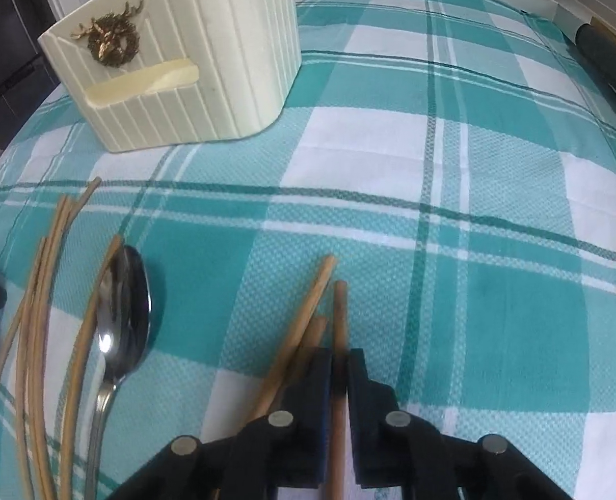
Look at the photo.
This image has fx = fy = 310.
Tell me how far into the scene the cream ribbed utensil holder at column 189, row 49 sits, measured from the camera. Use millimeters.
135 millimeters
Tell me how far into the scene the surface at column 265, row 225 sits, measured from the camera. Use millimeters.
160 millimeters
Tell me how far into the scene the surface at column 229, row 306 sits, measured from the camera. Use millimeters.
141 millimeters
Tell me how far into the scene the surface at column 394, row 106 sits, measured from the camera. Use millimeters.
198 millimeters
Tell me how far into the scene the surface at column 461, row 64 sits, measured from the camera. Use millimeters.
228 millimeters
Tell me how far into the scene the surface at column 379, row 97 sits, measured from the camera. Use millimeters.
205 millimeters
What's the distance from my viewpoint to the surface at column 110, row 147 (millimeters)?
208 millimeters
